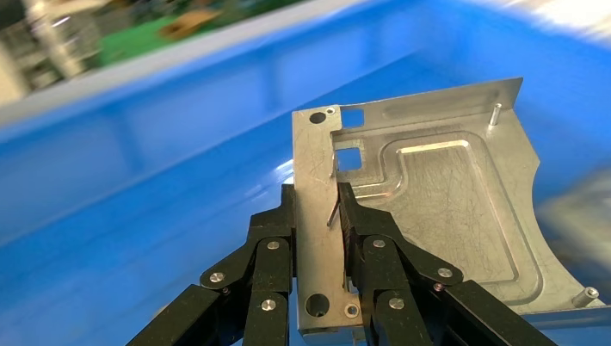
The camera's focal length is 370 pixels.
- which one is more distant the surface at column 369, row 249 or the surface at column 408, row 111
Answer in a sentence.
- Of the surface at column 369, row 249 and the surface at column 408, row 111, the more distant from the viewpoint is the surface at column 408, row 111.
- Estimate depth: the surface at column 311, row 256. Answer in a sentence.
- Measured from the camera, the surface at column 311, row 256 is 145 millimetres away.
- Determine whether the surface at column 217, row 274 is located at a distance greater than 50 millimetres from the camera.
- Yes.
- What depth would a depth sensor at the camera report for the surface at column 324, row 318? Answer in a sentence.
- The camera is separated from the surface at column 324, row 318 by 131 millimetres.
- Work out how far the surface at column 341, row 240 is from the camera's viewpoint. Answer in a sentence.
- The camera sees the surface at column 341, row 240 at a depth of 148 millimetres.
- I want to know how far the surface at column 210, row 288 is from the camera. Answer in a sentence.
- Seen from the camera, the surface at column 210, row 288 lies at a depth of 99 millimetres.
- How far is the surface at column 217, row 274 located from the surface at column 341, row 240? Answer in a sentence.
- The vector from the surface at column 217, row 274 to the surface at column 341, row 240 has a length of 58 millimetres.
